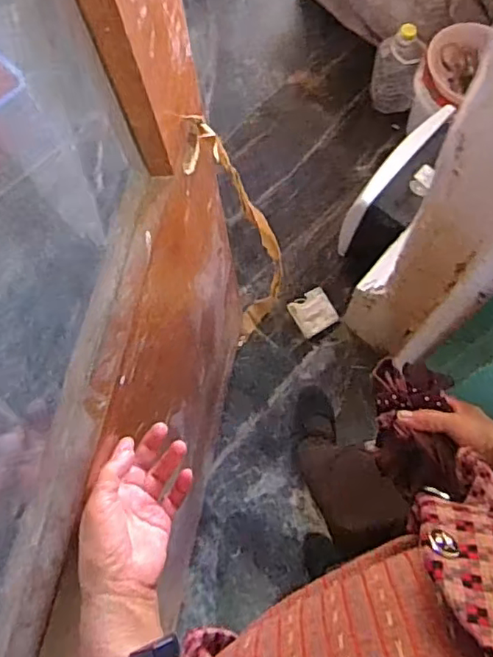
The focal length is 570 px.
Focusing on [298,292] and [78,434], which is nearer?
[78,434]

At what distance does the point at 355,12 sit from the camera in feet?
5.06

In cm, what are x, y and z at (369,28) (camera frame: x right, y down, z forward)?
(34.6, -84.5, 152.9)

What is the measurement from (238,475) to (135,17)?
1.12m

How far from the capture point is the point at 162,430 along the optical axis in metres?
0.56

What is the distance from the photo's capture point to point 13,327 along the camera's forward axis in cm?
151.2

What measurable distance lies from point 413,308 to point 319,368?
0.47m

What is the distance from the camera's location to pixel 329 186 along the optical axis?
156.1 cm

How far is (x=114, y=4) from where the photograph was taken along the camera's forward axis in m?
0.37

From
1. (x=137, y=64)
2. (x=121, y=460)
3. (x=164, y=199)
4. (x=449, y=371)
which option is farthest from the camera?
(x=449, y=371)

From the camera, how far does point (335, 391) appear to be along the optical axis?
1446 millimetres

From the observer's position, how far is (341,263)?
58.08 inches

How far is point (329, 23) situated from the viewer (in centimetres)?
163.0

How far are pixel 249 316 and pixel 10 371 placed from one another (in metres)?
0.63

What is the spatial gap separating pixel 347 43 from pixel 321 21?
0.362 ft

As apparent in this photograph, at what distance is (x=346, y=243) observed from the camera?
1415 millimetres

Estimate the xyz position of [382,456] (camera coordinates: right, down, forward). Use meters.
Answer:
(0.147, 0.136, 0.624)

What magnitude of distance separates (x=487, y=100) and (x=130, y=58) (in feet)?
1.11

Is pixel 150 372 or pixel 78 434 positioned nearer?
pixel 78 434

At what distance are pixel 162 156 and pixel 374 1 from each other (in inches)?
49.97

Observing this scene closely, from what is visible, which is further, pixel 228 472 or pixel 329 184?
pixel 329 184

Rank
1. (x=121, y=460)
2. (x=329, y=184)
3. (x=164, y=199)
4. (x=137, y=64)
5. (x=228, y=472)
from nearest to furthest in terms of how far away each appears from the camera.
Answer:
1. (x=137, y=64)
2. (x=121, y=460)
3. (x=164, y=199)
4. (x=228, y=472)
5. (x=329, y=184)

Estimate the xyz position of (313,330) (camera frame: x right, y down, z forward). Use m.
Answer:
(0.168, 0.004, 1.437)
